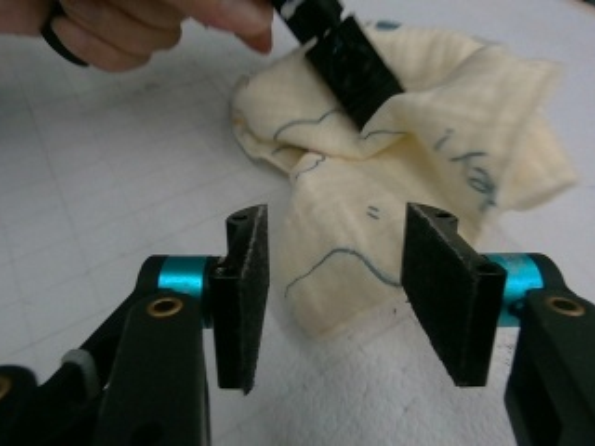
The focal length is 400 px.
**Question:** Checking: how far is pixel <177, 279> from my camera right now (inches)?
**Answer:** I'd say 3.2 in.

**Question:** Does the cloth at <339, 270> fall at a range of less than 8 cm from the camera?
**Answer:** Nope

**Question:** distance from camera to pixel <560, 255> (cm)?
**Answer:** I'd say 17.2 cm.

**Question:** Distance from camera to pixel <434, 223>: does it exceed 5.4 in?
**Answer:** Nope

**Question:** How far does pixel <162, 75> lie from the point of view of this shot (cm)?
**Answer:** I'd say 23.9 cm.

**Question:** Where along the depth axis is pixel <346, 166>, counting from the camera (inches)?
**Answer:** 6.9 in from the camera.

